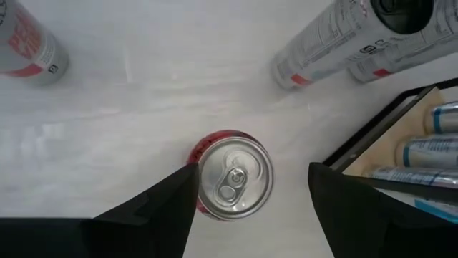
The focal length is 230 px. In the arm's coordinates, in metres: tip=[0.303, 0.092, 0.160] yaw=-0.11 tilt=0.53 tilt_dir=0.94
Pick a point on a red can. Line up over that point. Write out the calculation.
Red can: pixel (232, 180)
Where the gripper would land: (229, 167)
Gap right in the picture ≈ 0.002 m
Gap up in the picture ≈ -0.008 m
Picture right, in the arm's axes = (cos(yaw), sin(yaw)) = (cos(-0.11), sin(-0.11)) = (0.994, -0.110)
Picture up, in the arm's axes = (-sin(yaw), cos(yaw)) = (0.110, 0.994)
Move = gap right × picture right + gap up × picture up = 0.002 × (0.994, -0.110) + (-0.008) × (0.110, 0.994) = (0.001, -0.008) m
Goal = tip + move = (0.303, 0.092) + (0.001, -0.008) = (0.304, 0.084) m
Length of the move = √(0.001² + (-0.008)²) = 0.008 m
Already lined up (within 0.02 m)? 0.008 < 0.02, so yes
